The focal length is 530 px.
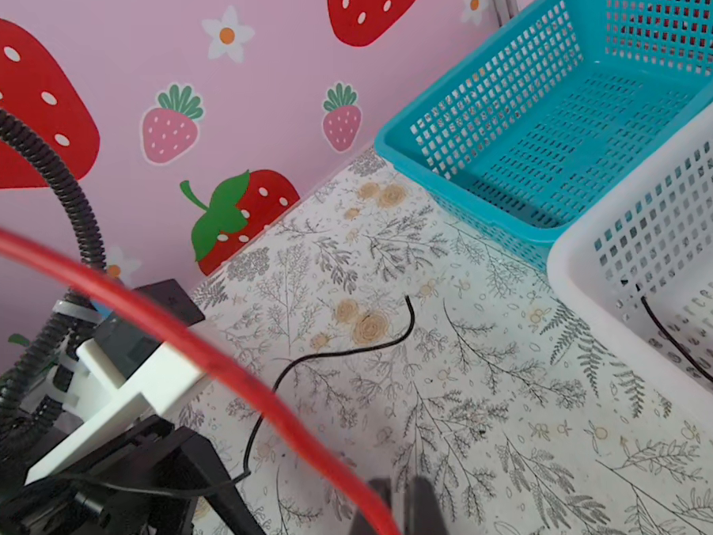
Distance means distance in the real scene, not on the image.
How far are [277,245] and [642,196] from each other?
0.44 m

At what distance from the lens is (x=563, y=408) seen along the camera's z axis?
0.40 meters

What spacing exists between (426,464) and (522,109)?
1.305ft

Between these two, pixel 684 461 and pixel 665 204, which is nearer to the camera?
pixel 684 461

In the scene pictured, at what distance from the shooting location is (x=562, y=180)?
1.766 feet

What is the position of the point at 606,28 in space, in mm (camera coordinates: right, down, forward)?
(305, -272, 597)

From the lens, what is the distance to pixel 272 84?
27.35 inches

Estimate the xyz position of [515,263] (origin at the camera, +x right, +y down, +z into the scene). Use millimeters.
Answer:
(155, -5, 504)

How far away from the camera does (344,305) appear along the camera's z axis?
1.868ft

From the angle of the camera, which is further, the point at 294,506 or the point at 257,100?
the point at 257,100

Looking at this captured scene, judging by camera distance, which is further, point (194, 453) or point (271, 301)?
point (271, 301)

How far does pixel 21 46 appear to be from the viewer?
55.4cm

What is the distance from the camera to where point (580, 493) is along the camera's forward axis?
0.37m

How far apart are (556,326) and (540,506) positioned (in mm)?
136

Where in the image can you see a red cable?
[45, 256]

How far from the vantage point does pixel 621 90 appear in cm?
58.2

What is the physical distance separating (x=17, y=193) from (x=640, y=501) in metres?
0.66

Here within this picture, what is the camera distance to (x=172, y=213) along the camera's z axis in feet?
2.33
